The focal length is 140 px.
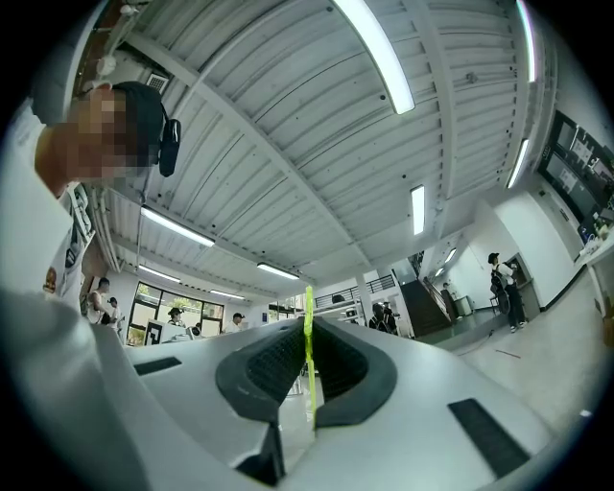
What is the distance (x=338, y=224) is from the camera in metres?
2.367

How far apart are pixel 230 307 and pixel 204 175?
5.571 m

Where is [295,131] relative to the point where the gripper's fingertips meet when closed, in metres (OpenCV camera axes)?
(-0.142, -1.317, 1.250)

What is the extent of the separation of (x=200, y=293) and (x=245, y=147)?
225.96 inches

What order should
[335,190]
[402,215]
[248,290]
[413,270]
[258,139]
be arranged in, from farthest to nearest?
[413,270] > [248,290] > [402,215] > [335,190] > [258,139]

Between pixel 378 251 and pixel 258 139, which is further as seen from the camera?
pixel 378 251

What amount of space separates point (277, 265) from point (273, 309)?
145.70 inches

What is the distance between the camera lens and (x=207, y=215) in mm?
2114

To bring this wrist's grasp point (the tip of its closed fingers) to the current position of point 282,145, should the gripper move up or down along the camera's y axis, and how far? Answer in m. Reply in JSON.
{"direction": "up", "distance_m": 1.222}

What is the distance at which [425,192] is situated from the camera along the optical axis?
83.64 inches

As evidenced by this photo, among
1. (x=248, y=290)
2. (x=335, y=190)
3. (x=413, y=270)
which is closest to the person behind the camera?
(x=335, y=190)

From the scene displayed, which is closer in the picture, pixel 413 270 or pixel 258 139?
pixel 258 139

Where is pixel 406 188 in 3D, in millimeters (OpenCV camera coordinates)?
(1612, -959, 2059)

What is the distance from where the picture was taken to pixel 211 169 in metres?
1.532

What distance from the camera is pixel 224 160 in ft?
4.847

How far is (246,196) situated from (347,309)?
12.156 ft

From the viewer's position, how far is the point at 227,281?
4.202 meters

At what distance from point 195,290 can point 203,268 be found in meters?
2.236

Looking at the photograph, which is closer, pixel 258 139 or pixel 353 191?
pixel 258 139

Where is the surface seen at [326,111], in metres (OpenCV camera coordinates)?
(0.181, -1.414, 1.196)

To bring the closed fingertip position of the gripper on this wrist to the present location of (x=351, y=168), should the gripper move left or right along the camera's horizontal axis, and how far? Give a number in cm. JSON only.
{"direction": "right", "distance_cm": 57.5}

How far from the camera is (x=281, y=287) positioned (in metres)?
5.044

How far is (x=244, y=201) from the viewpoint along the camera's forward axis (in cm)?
202.3

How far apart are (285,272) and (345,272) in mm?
2070

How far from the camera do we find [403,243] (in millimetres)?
3497

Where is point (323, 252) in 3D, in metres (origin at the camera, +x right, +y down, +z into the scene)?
(0.345, 0.162, 3.447)

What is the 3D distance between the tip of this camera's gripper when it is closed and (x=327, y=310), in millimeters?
4496
